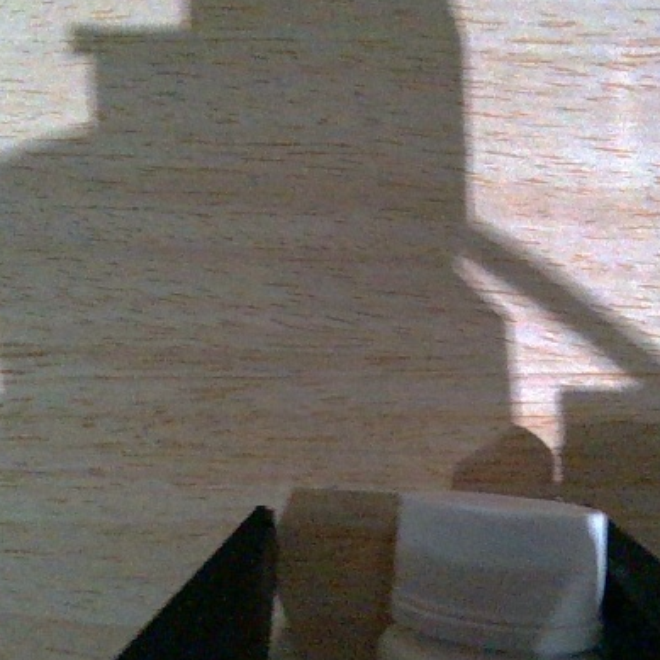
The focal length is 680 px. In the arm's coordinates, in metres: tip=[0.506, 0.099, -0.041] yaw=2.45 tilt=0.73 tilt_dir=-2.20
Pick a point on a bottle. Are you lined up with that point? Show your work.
Bottle: at (492, 621)
Spot straight below the gripper: (418, 536)
Error right in the picture ≈ 0.008 m
Error up in the picture ≈ -0.009 m
Picture right, in the arm's axes = (cos(yaw), sin(yaw)) = (cos(2.45), sin(2.45)) = (-0.770, 0.638)
Picture up, in the arm's axes = (-sin(yaw), cos(yaw)) = (-0.638, -0.770)
Move = error right * picture right + error up * picture up = 0.008 * (-0.770, 0.638) + (-0.009) * (-0.638, -0.770) = (0.000, 0.012) m
Target = tip + move = (0.506, 0.099) + (0.000, 0.012) = (0.506, 0.111) m
Distance to move = sqrt(0.000^2 + 0.012^2) = 0.012 m
Lined up (within 0.02 m)? 0.012 < 0.02, so yes
